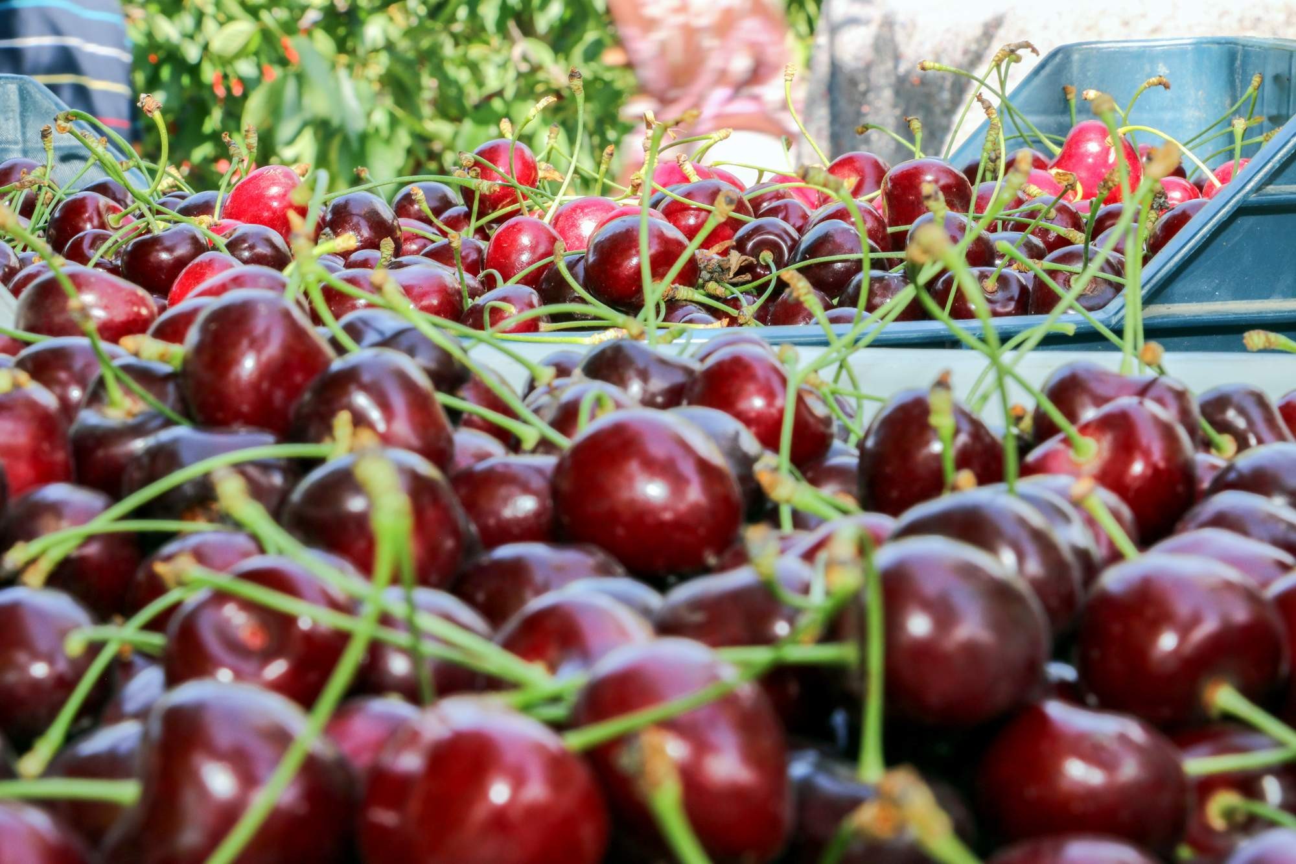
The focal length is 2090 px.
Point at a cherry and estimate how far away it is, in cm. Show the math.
Pixel: (694, 747)
Edge pixels: (609, 654), (780, 848)
Span in the image = sqrt((780 - 609)^2 + (848 - 654)^2) = 259 px
Actual span ≈ 2.6 cm
Distance = focal length * actual span / span in the image = 2090 * 2.6 / 259 = 21.0 cm
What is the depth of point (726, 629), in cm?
23.9
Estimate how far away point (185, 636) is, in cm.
23.8
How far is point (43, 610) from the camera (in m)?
0.257
